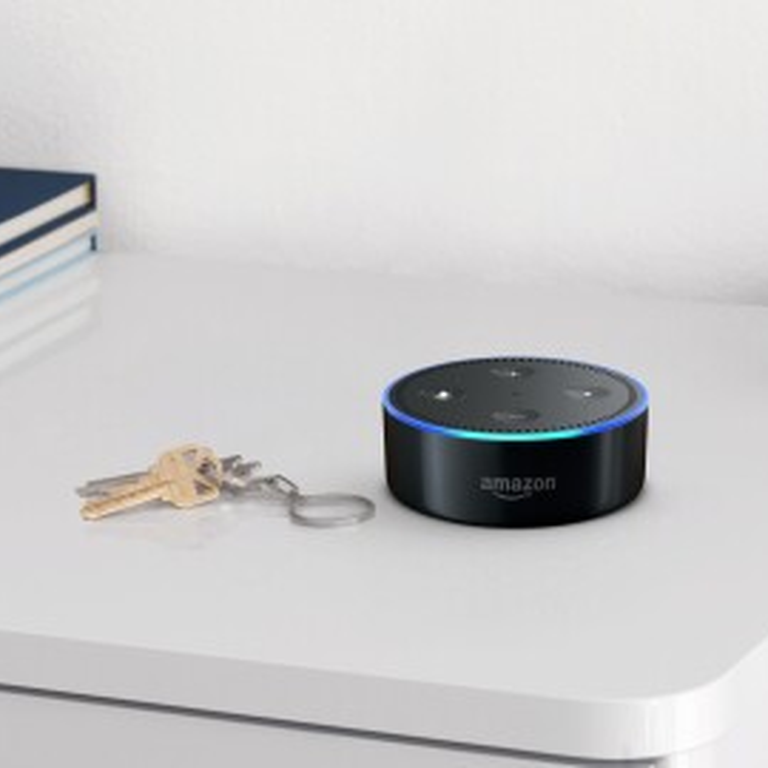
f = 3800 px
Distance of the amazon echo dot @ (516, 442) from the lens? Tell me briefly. I'd estimate 118 cm.
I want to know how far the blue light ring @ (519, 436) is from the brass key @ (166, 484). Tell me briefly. That's roughly 12 cm.
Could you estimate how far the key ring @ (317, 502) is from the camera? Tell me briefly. Estimated at 122 cm.
